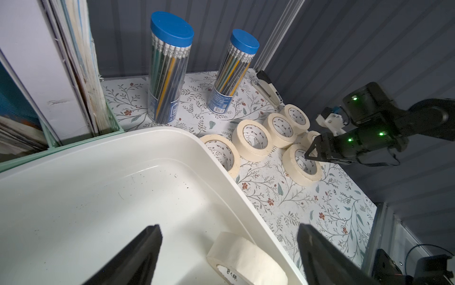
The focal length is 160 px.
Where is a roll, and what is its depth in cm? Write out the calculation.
Location: (220, 145)
Edges: (210, 134), (239, 169)
Size in the image = sqrt((239 - 210)**2 + (169 - 134)**2) = 45 px
True size ~ 10.4 cm
Distance = focal length * true size / size in the image = 160 * 10.4 / 45 = 37.0 cm
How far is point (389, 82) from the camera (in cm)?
48.3
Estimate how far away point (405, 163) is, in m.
0.507
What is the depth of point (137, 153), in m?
0.281
